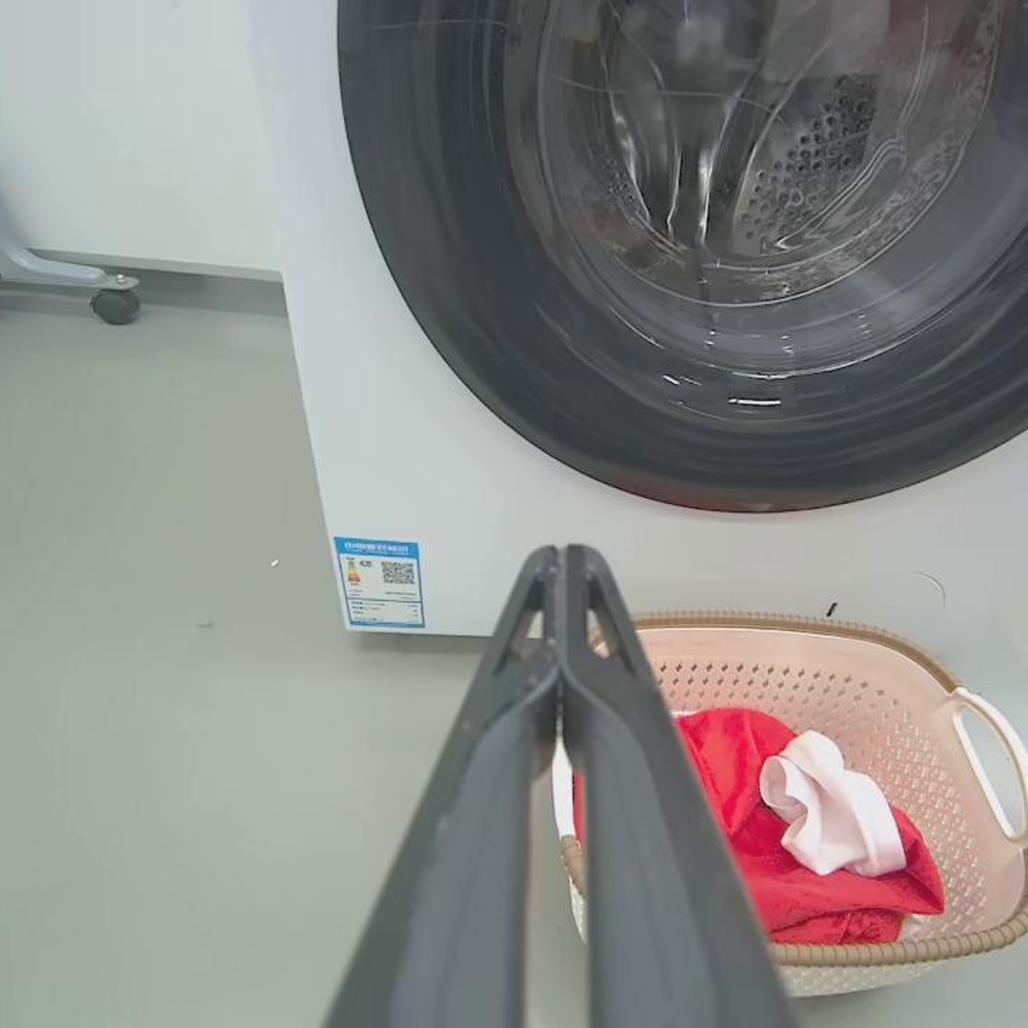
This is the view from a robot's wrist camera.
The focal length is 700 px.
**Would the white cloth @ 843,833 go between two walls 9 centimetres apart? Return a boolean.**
true

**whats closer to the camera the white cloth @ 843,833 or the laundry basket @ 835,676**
the white cloth

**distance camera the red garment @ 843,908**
42.9 centimetres

